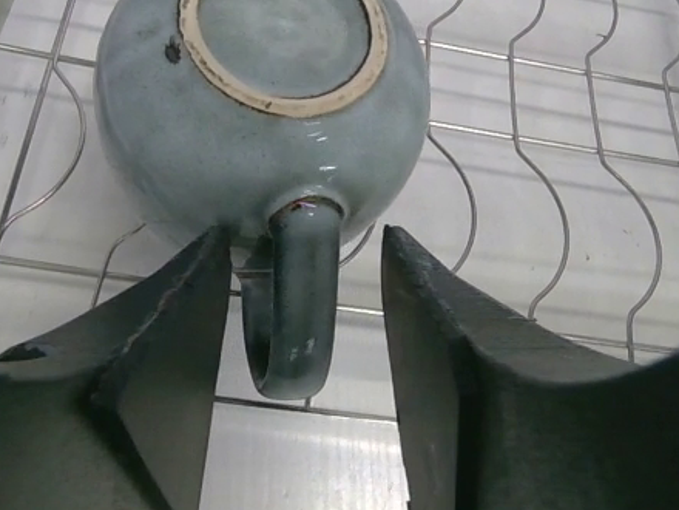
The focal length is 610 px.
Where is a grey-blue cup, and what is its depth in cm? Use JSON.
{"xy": [264, 95], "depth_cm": 13.9}
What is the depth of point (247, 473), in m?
0.223
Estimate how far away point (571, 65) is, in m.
0.334
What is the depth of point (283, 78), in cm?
14.2
